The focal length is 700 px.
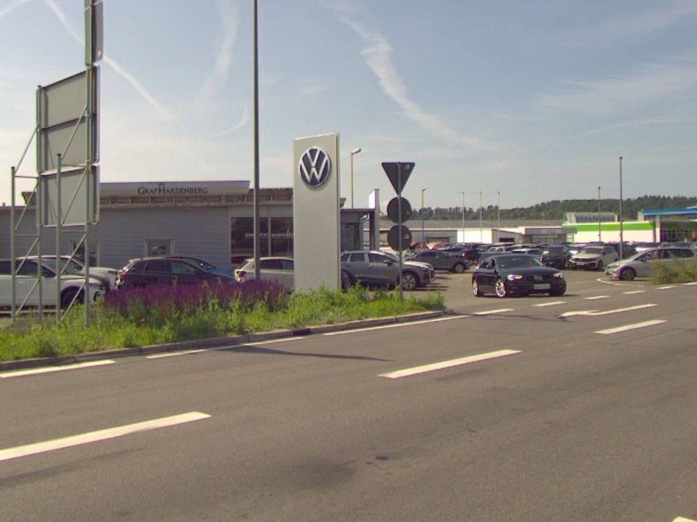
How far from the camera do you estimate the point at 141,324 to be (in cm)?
1091

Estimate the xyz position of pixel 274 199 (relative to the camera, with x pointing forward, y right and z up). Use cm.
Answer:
(2944, -317, 252)

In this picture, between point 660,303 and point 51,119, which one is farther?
point 660,303

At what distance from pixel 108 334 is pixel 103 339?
403 millimetres

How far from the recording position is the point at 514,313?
52.2ft

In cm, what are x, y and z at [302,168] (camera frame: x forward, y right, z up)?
(1675, -113, 213)

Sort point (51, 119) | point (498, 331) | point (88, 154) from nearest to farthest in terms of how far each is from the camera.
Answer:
point (88, 154)
point (51, 119)
point (498, 331)

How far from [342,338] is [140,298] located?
131 inches

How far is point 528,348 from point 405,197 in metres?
6.41

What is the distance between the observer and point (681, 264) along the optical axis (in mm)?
29937

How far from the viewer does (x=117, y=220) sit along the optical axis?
1096 inches

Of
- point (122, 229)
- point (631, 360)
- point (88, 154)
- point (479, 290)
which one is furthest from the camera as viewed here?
point (122, 229)

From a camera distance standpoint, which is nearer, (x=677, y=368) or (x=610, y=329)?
(x=677, y=368)

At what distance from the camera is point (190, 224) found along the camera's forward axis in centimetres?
2872

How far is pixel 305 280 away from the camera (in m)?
16.9

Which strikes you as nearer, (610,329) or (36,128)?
(36,128)

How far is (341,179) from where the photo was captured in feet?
53.6

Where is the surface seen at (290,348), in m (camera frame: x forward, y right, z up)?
(10.20, -0.86, -1.23)

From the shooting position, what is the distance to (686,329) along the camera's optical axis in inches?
527

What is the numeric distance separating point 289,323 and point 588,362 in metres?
4.72

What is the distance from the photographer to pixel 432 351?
400 inches

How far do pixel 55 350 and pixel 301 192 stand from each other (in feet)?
29.5

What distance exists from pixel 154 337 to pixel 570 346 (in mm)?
6076
